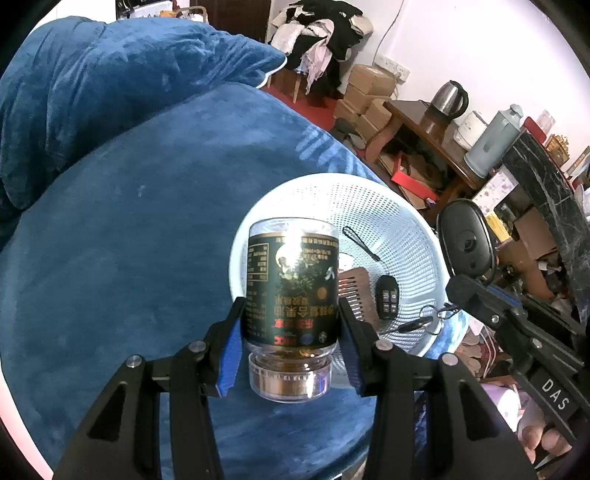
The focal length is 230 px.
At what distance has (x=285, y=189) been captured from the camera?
0.28 meters

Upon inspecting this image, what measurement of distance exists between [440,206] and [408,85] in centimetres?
85.7

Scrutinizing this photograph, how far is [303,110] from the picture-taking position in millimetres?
1422

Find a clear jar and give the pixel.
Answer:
(293, 288)

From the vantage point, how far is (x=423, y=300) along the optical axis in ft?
0.84

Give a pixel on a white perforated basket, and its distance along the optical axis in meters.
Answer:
(368, 184), 0.295 meters

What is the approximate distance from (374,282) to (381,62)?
5.102 ft

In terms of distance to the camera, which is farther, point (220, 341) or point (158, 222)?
point (158, 222)

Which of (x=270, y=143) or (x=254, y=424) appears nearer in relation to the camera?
(x=254, y=424)

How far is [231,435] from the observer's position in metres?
0.20

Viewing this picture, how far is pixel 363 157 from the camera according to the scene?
1.11m

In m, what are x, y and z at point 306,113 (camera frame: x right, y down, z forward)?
(0.088, -0.938, 1.403)

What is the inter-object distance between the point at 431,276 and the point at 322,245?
0.24 m

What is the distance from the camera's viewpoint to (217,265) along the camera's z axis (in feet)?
0.98

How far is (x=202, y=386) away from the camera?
2.38 inches

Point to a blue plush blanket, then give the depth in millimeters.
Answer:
(129, 222), 321 millimeters

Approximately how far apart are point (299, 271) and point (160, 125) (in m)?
0.58

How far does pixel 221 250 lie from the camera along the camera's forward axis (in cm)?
31.2

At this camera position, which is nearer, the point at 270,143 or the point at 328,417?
the point at 328,417

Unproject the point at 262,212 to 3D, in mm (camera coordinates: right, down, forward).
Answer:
(-37, -40, 264)
